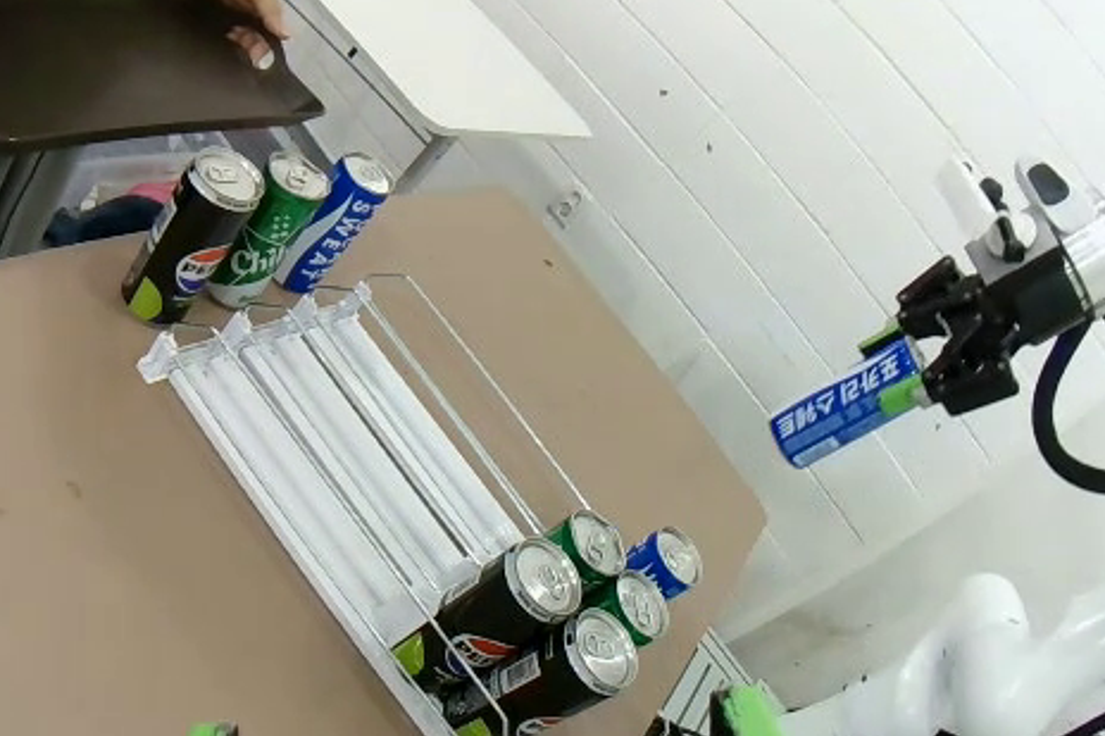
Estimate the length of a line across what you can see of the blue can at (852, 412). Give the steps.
Real size ≈ 4.5 cm
Edges: (836, 381), (864, 434)
Size in the image = √((864 - 836)² + (434 - 381)²) = 60 px
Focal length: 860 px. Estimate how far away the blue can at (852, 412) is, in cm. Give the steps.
Distance from the camera = focal length × real size / size in the image = 860 × 4.5 / 60 = 64.5 cm
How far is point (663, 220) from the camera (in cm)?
203.3
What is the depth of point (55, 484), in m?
0.490
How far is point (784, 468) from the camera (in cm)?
209.1
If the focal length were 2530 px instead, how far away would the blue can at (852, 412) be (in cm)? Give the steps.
Distance from the camera = focal length × real size / size in the image = 2530 × 4.5 / 60 = 189.8 cm
